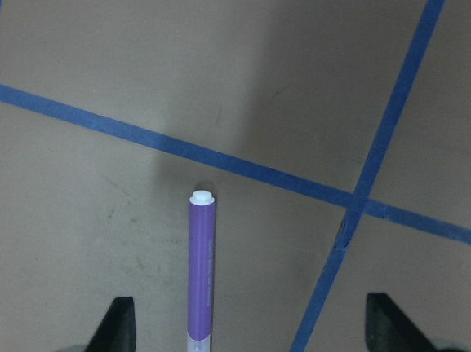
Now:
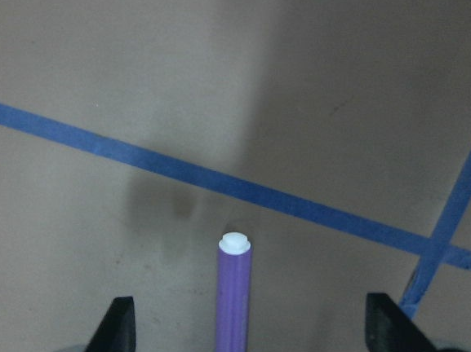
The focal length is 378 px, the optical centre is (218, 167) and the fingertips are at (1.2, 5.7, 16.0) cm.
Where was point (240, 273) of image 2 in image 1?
[206, 223]
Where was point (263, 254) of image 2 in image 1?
[224, 208]
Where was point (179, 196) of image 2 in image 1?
[158, 162]
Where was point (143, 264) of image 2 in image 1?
[130, 218]
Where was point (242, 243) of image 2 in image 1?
[207, 197]
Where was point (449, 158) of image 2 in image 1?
[364, 130]
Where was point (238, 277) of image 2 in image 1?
[205, 226]
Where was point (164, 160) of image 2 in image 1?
[146, 133]
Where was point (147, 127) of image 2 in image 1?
[133, 107]
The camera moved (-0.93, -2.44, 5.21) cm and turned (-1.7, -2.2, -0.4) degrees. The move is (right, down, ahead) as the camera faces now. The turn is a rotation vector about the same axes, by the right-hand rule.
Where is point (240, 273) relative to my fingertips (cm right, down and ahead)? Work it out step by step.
In image 1: (206, 223)
Lens distortion: small
Without the rotation = (206, 223) rotated by (1.7, 2.2, 0.4) degrees = (220, 212)
Shift in y = 212 - 273 = -61 px
Pixels from centre = 212 - 167 = 45 px
Depth = (focal length · move down - pixels from centre · move ahead) / shift = (378 · (-2.44) - 45 · 5.21) / (-61) = (-922.32 - 234.45) / (-61) = -1156.77 / (-61) = 19.0 cm
Right of the camera = (x - centre x) · depth / focal length = (240 - 218) · 19.0 / 378 = 1.1 cm
Down from the camera = (y - centre y) · depth / focal length = (273 - 167) · 19.0 / 378 = 5.3 cm
Offset = (right, down, depth) - fingertips = (1.1, 5.3, 19.0) - (1.2, 5.7, 16.0) = (-0.1, -0.4, 3.0) cm
Would the fingertips close on that exact spot? no
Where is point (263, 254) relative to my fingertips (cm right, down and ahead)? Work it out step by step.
In image 1: (224, 208)
Lens distortion: small
Without the rotation = (224, 208) rotated by (1.7, 2.2, 0.4) degrees = (238, 197)
Shift in y = 197 - 254 = -57 px
Pixels from centre = 197 - 167 = 30 px
Depth = (focal length · move down - pixels from centre · move ahead) / shift = (378 · (-2.44) - 30 · 5.21) / (-57) = (-922.32 - 156.3) / (-57) = -1078.62 / (-57) = 18.9 cm
Right of the camera = (x - centre x) · depth / focal length = (263 - 218) · 18.9 / 378 = 2.2 cm
Down from the camera = (y - centre y) · depth / focal length = (254 - 167) · 18.9 / 378 = 4.3 cm
Offset = (right, down, depth) - fingertips = (2.2, 4.3, 18.9) - (1.2, 5.7, 16.0) = (1.0, -1.4, 2.9) cm
Would the fingertips close on that exact spot? no
